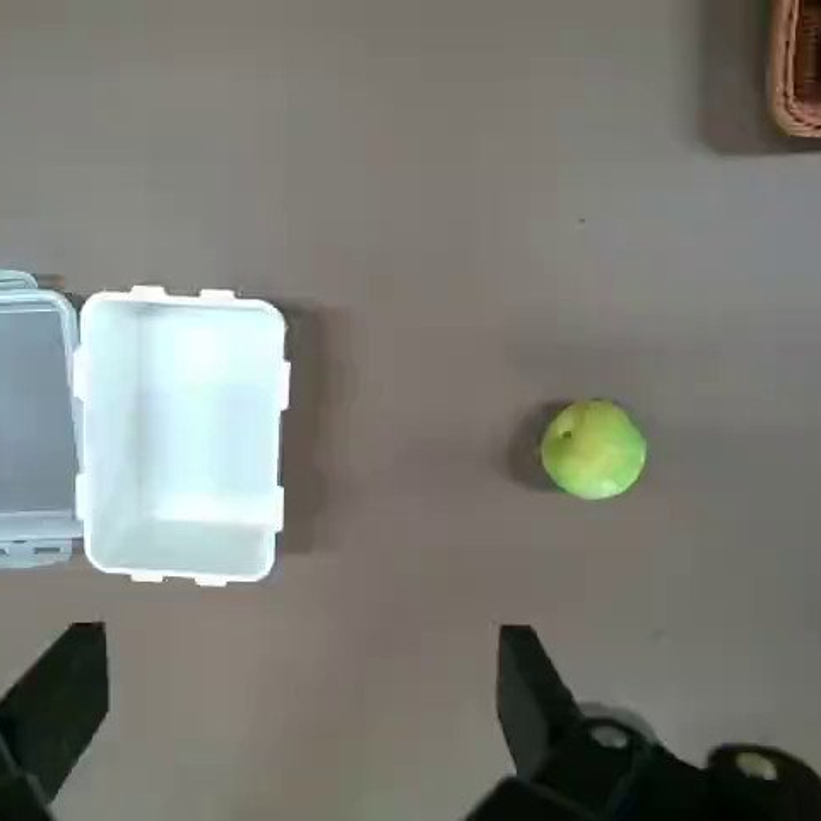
(1) Quick check: is the green apple seen at [590, 448] more than 20 centimetres wide? Return a boolean.
Solution: False
(2) The white plastic box seen at [124, 431] is the target. Which way does the green apple seen at [590, 448] have to move in the image to reach it, right or left?
Solution: Left.
